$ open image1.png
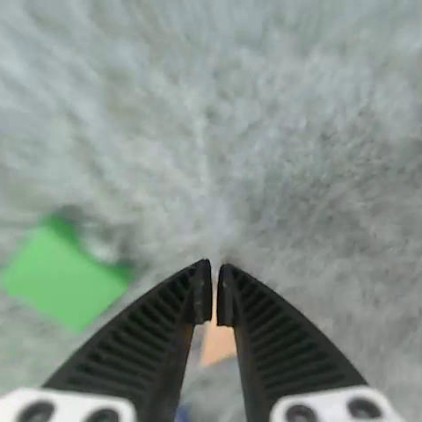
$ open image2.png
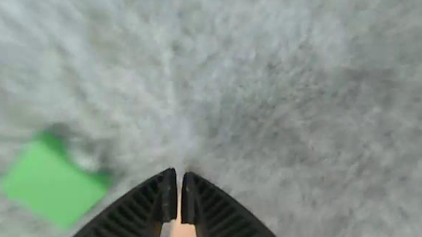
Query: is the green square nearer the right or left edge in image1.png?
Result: left
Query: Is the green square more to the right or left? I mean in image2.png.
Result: left
